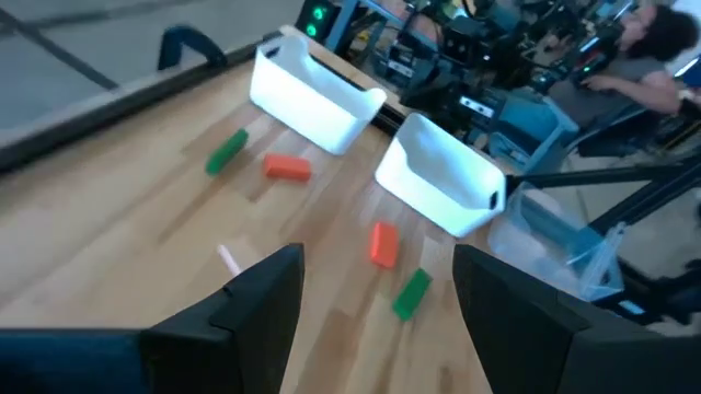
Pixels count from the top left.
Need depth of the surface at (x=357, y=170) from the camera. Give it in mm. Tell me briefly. Estimated at 573mm.
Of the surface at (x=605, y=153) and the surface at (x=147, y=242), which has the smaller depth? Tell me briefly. Should be the surface at (x=147, y=242).
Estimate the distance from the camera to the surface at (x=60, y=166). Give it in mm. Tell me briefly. It's roughly 350mm from the lens.
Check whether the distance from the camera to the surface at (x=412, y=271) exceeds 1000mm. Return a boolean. false
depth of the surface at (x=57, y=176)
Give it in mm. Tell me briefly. 342mm from the camera.
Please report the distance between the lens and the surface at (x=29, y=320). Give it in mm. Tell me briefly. I'd estimate 263mm.
